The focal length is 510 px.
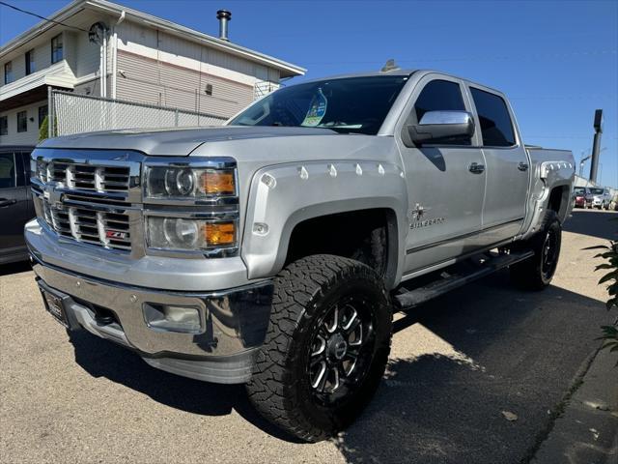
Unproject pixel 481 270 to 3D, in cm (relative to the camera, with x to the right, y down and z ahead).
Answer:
(145, 32, 425)

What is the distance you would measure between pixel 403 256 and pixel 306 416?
1165 millimetres

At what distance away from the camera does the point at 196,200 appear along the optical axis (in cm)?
205

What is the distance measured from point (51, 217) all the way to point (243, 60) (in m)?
20.5

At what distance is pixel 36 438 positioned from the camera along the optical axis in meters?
2.58

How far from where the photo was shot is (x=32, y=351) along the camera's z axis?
12.0ft

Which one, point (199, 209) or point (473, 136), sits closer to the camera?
point (199, 209)

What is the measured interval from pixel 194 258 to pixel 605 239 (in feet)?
37.7

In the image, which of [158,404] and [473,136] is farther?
[473,136]

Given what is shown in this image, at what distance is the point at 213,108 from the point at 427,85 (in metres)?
18.7

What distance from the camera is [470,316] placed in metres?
4.80

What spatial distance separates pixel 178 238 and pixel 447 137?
5.98ft

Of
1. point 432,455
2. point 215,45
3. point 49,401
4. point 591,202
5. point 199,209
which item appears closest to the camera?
point 199,209

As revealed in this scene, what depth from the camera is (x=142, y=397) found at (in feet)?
9.93

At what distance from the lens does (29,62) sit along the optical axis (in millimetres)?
22344

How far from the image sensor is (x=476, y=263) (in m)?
4.50

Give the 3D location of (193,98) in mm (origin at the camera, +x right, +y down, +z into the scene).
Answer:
(-4616, -5350, 20203)

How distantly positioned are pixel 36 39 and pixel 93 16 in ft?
15.5

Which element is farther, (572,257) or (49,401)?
(572,257)

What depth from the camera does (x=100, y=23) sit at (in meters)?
17.1

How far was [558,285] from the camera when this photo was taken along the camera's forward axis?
623 cm

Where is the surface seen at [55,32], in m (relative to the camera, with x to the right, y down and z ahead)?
(-9.65, -7.59, 19.22)

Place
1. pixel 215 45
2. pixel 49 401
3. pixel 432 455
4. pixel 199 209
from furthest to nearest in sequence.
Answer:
pixel 215 45, pixel 49 401, pixel 432 455, pixel 199 209
